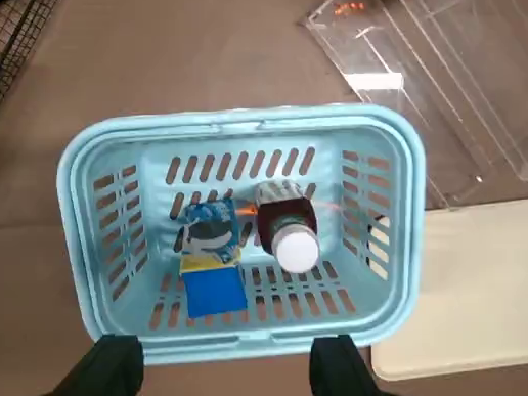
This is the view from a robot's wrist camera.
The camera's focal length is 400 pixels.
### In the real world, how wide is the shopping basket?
roughly 32.1 cm

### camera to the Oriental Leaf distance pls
roughly 34.0 cm

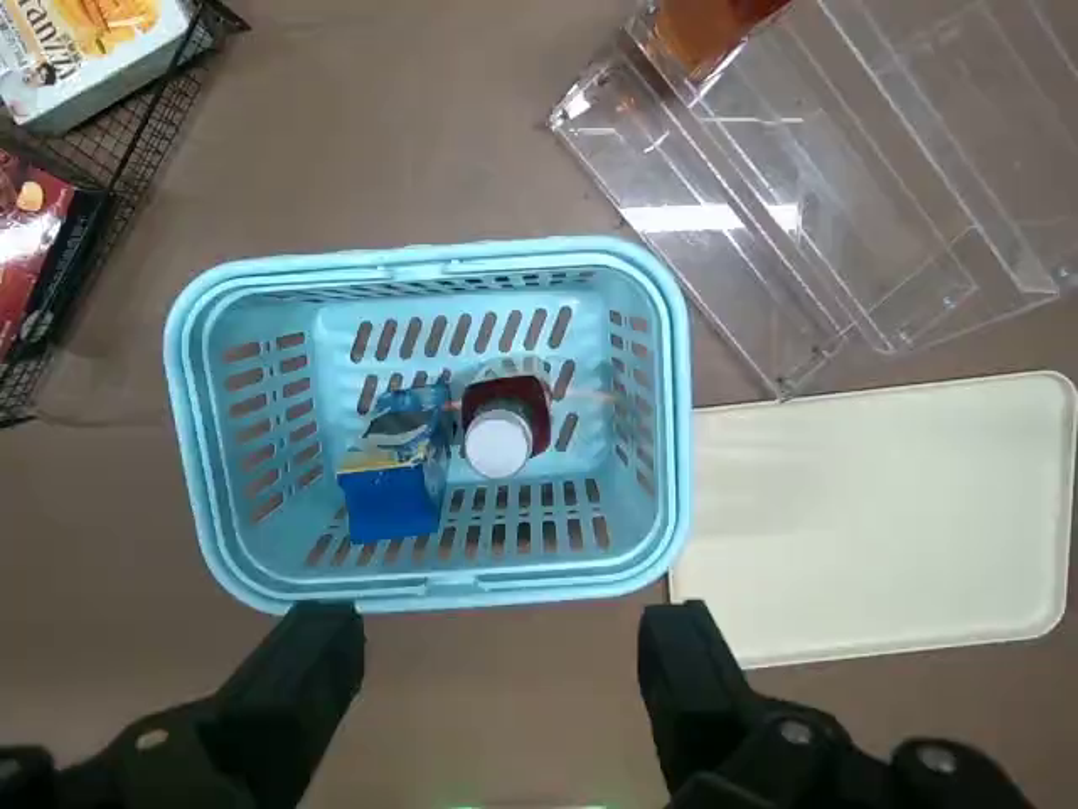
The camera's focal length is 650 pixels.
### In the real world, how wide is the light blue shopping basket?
roughly 32.0 cm

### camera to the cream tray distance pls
roughly 60.5 cm

